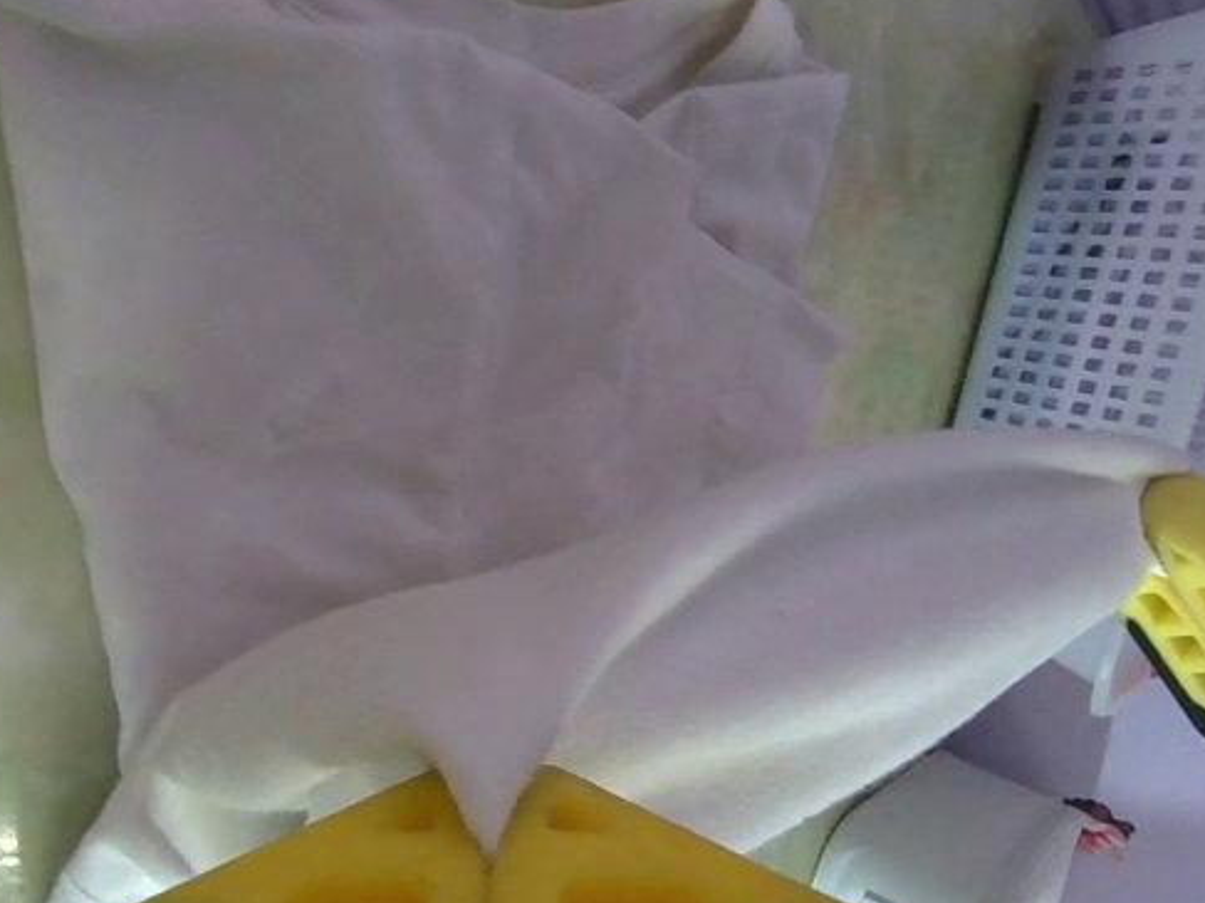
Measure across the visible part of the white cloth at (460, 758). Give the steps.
Physical size ≈ 25.4 cm
Edge pixels: (55, 894), (1141, 530)
Size in pixels = sqrt((1141 - 55)^2 + (894 - 530)^2) = 1145 px
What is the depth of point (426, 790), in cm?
8.4
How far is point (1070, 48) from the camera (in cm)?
48.1
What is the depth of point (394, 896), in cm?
7.1
